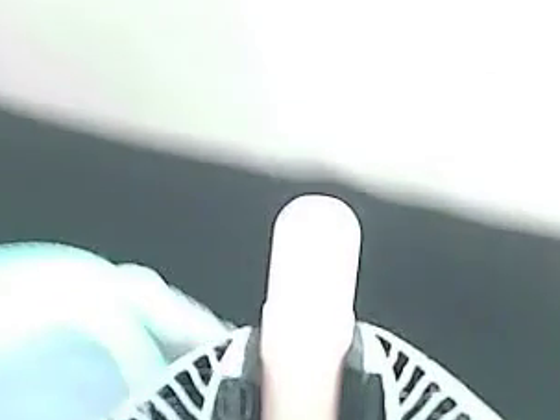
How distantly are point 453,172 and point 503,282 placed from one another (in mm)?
79

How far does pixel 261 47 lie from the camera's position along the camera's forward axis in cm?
58.4

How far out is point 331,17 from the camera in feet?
1.733

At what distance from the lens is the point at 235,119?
0.649 metres

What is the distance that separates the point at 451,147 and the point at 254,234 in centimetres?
17.0

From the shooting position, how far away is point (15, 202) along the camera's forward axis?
2.401ft

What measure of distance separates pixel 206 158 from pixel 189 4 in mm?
148

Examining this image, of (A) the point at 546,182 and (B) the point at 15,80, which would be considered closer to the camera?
(A) the point at 546,182

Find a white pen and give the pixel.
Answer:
[313, 267]

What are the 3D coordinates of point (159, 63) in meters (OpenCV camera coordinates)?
(-0.093, -0.114, 0.660)

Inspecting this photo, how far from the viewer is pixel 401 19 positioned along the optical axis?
0.498 meters

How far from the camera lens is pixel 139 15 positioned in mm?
638

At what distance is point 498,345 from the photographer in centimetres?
48.9

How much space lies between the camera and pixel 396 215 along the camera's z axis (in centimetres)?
60.7

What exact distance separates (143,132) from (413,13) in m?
0.318

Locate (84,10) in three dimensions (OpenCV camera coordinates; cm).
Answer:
(-15.4, -15.8, 67.3)
